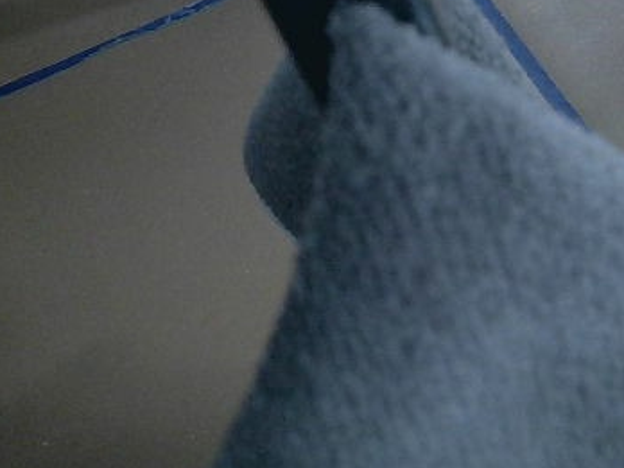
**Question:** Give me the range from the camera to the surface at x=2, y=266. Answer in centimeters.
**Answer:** 48.9 centimeters.

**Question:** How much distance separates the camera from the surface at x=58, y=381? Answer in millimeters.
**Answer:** 442 millimeters.

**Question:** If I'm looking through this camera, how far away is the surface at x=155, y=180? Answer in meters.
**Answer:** 0.496 meters.

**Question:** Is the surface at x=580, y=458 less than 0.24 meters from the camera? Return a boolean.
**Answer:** True

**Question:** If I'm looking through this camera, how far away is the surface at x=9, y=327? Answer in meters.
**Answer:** 0.466 meters.

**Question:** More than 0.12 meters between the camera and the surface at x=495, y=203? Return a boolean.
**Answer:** False

